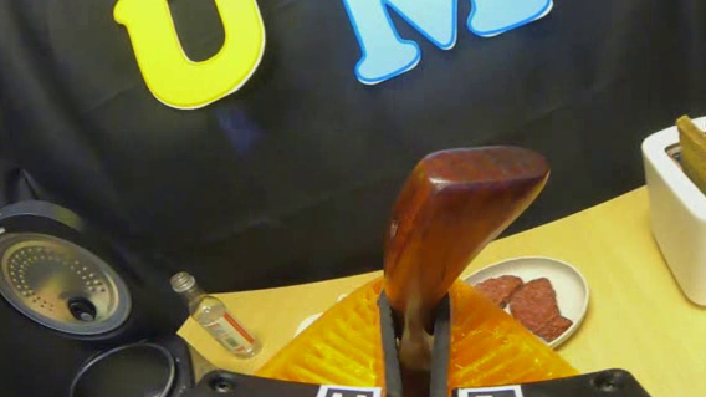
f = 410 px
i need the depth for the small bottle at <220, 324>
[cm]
The depth is 54.0cm.
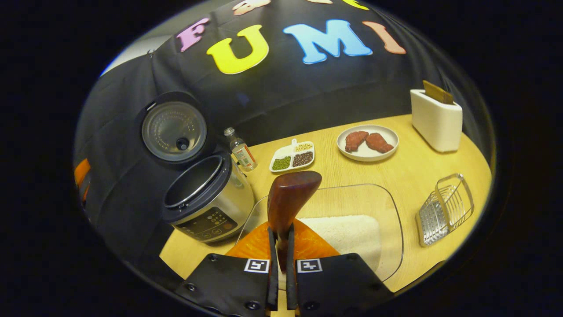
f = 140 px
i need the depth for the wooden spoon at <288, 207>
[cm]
The depth is 8.8cm.
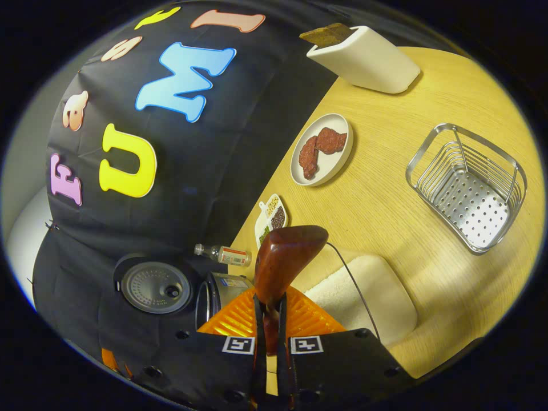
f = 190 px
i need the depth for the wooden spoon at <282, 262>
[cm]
The depth is 8.5cm.
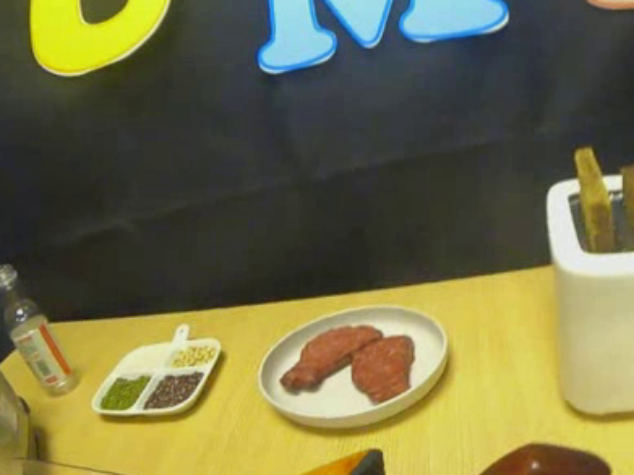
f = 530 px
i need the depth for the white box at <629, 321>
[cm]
The depth is 29.1cm.
